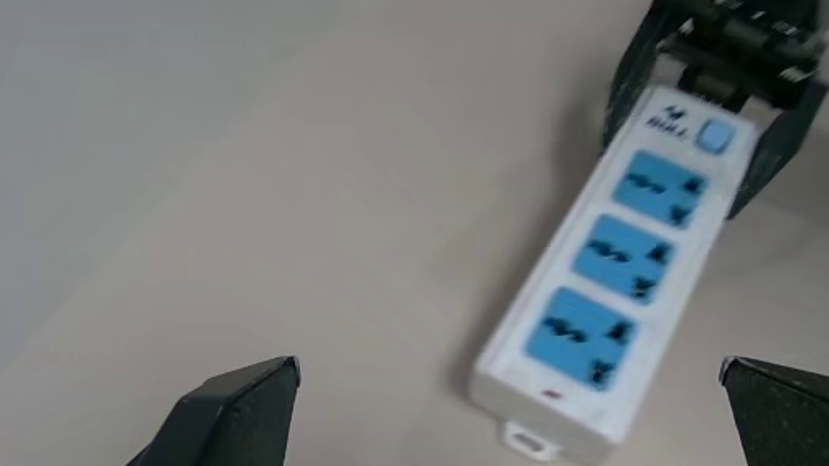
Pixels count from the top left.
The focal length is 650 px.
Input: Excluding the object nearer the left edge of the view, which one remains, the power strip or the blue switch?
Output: the blue switch
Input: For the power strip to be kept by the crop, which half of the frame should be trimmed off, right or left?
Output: left
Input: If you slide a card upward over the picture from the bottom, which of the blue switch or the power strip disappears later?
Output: the blue switch
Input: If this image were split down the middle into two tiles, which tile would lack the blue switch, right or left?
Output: left
